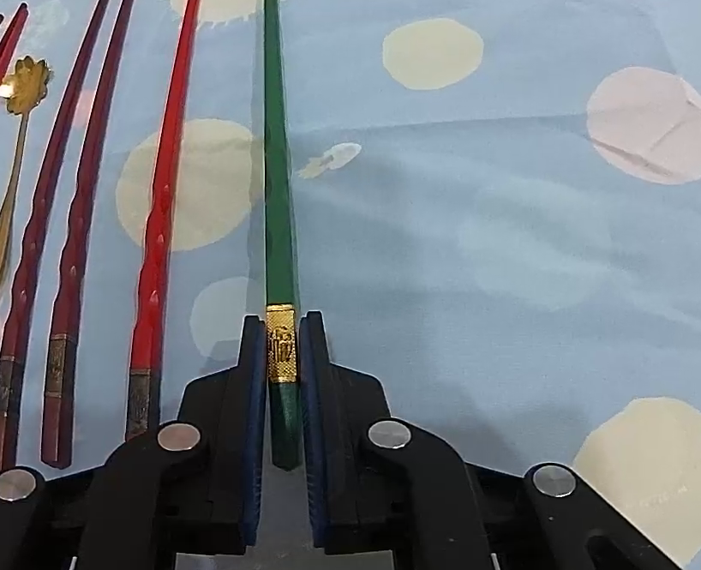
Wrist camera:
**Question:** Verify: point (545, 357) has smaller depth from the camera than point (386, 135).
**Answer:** Yep

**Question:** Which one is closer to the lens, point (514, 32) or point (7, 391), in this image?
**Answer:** Point (7, 391)

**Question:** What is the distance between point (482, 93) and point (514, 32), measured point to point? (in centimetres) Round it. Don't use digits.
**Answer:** Three centimetres

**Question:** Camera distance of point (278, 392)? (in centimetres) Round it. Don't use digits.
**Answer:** Twelve centimetres

